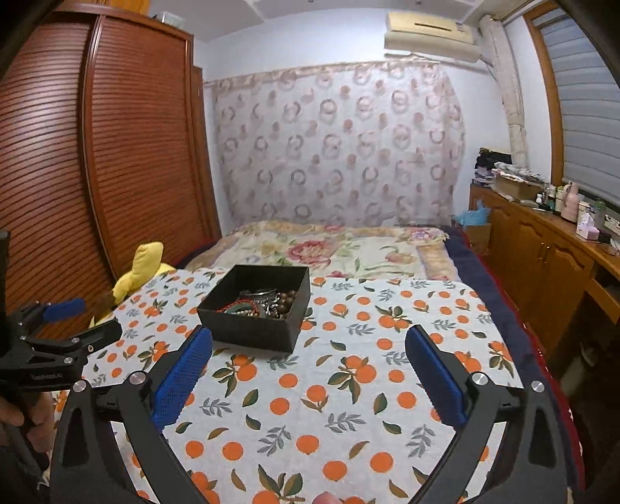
ok so the jewelry at (267, 304) and point (322, 342), which one is further away from the camera in this shot
Reply in plain English.
Between point (322, 342) and the jewelry at (267, 304), the one that lies farther from the camera is the jewelry at (267, 304).

Give an estimate of the distance between the jewelry at (267, 304) and point (322, 342). Reply in plain English.
The Euclidean distance from the jewelry at (267, 304) to point (322, 342) measures 10 cm.

Report the depth value at the box at (255, 321). Reply in plain English.
The camera sees the box at (255, 321) at a depth of 27 cm.

